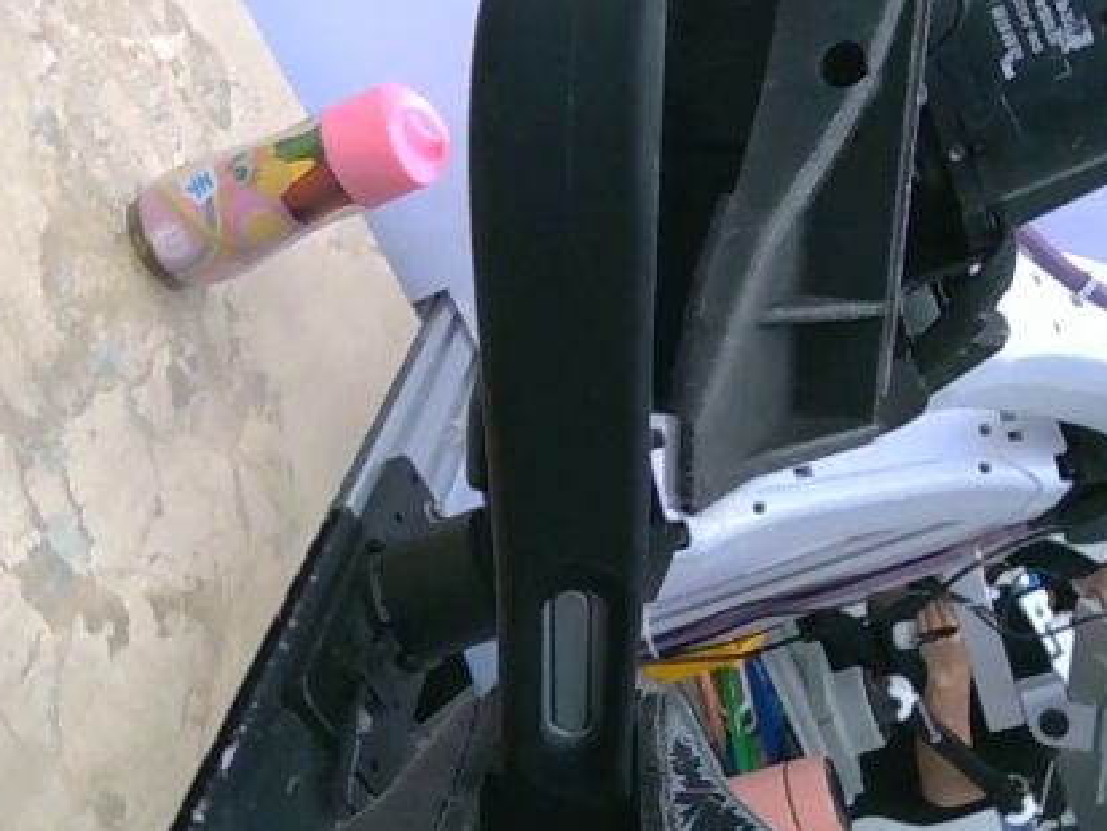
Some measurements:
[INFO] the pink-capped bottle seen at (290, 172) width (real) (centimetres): 4
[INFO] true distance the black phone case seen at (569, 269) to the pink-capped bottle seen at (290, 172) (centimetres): 41
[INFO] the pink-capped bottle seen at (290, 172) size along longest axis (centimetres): 13
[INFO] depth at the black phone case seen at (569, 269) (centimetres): 9
